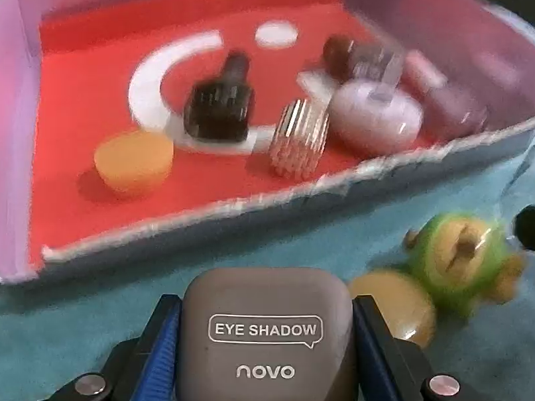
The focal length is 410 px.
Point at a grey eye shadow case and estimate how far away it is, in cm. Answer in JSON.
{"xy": [269, 354], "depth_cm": 9.9}
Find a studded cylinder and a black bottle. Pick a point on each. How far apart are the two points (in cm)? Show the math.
Studded cylinder: at (297, 137), depth: about 18.2 cm
Black bottle: at (218, 109), depth: about 20.1 cm
Gap in the image plane: about 4.2 cm
Depth gap = 20.1 - 18.2 = 1.9 cm
Total distance = sqrt(gap in the image plane^2 + depth gap^2) = sqrt(4.2^2 + 1.9^2) = 4.6 cm
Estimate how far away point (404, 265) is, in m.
0.17
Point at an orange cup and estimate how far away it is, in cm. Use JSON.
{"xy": [133, 162], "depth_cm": 17.3}
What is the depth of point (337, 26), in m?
0.31
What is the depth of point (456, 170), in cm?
20.2
